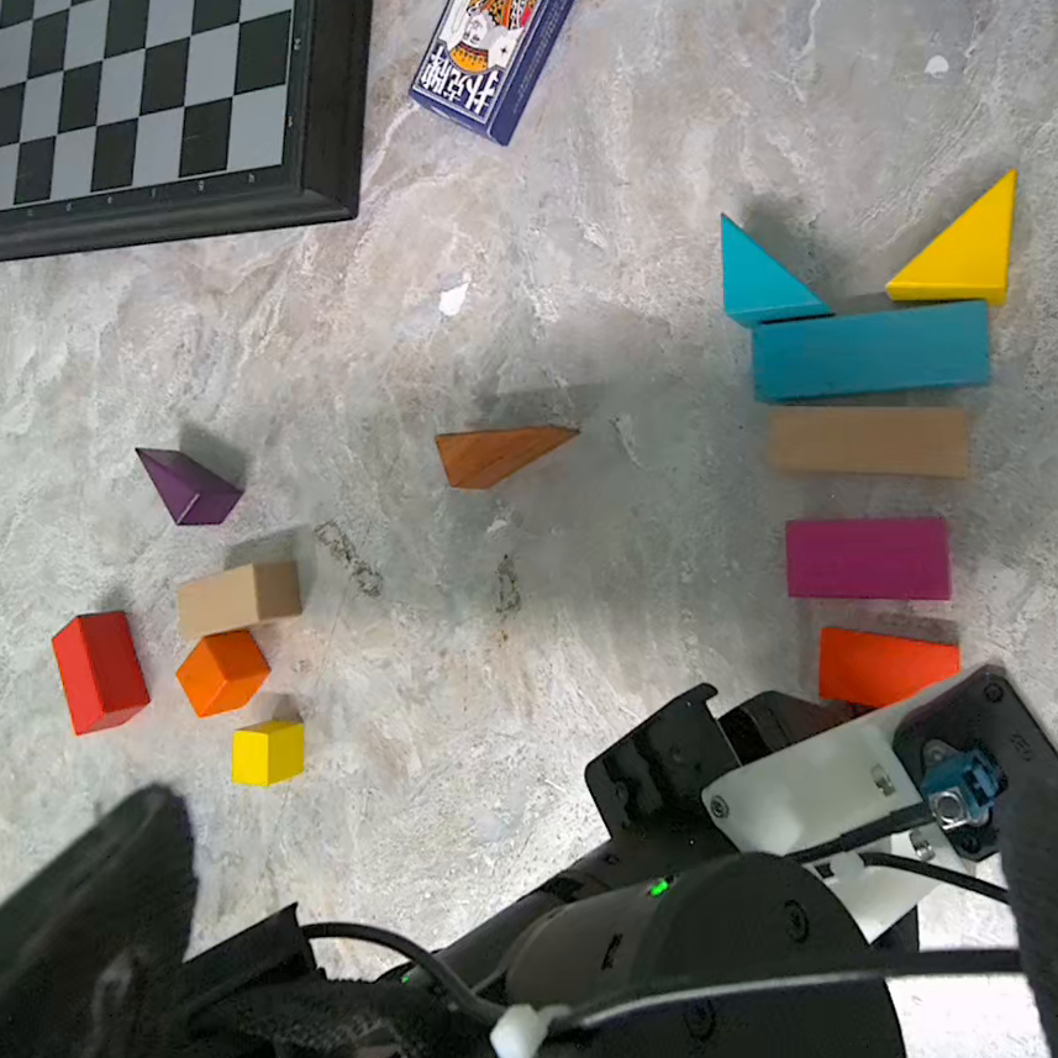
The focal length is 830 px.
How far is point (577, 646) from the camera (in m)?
0.376
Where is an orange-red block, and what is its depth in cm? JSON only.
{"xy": [877, 669], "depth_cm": 31.9}
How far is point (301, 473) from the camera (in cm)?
45.7
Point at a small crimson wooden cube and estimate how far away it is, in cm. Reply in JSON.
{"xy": [103, 680], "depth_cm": 47.9}
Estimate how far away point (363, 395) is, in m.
0.445
